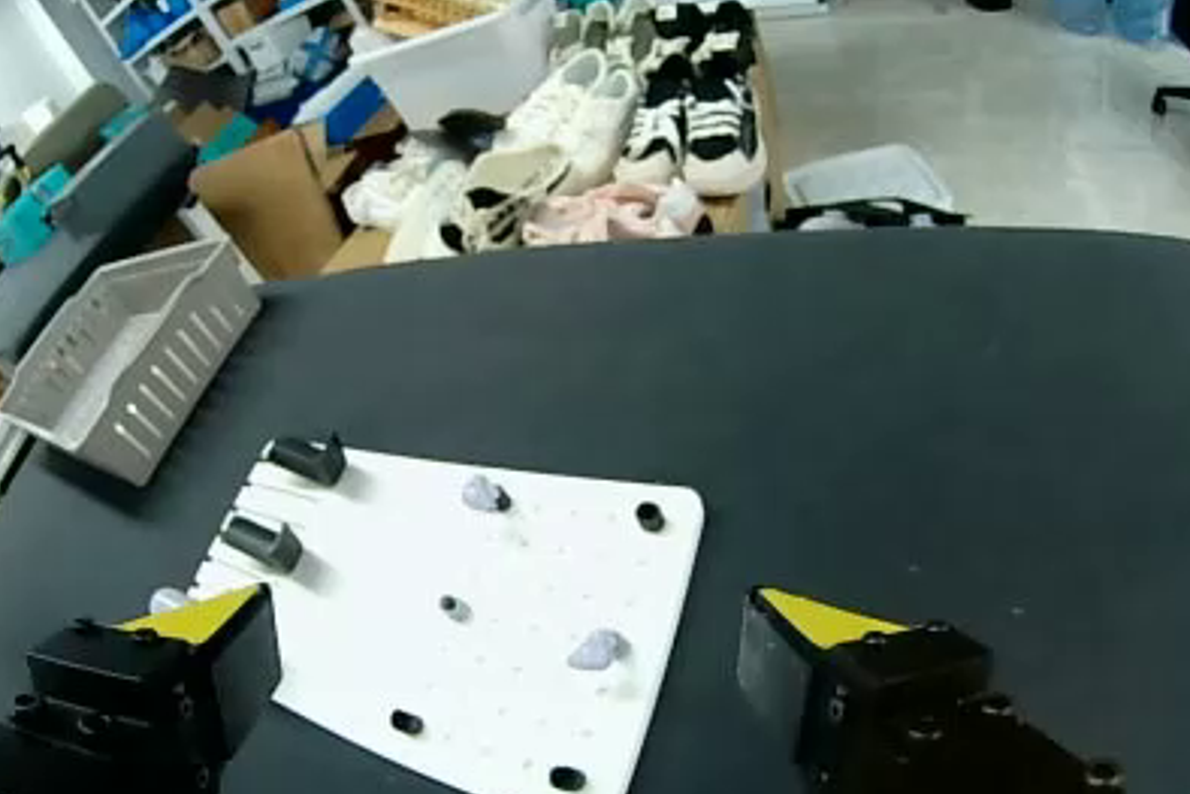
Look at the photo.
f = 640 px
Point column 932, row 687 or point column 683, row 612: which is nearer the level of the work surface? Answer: Point column 683, row 612
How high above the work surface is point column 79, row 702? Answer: Approximately 218 mm
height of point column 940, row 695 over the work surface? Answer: Approximately 178 mm
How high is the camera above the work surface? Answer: Approximately 263 mm
